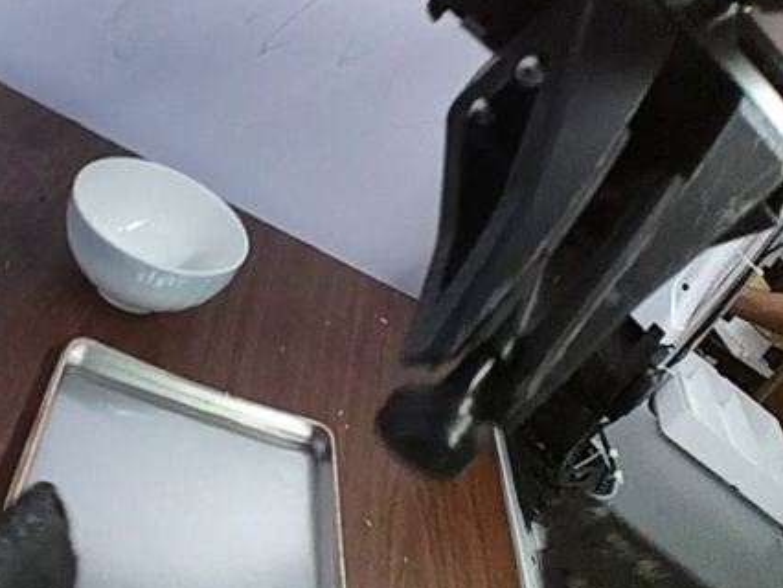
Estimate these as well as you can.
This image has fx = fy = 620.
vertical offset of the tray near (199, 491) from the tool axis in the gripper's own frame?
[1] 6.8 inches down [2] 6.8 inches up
[1] 6.8 inches down
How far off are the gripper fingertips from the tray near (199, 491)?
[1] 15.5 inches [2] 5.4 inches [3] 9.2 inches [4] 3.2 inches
[3] 9.2 inches
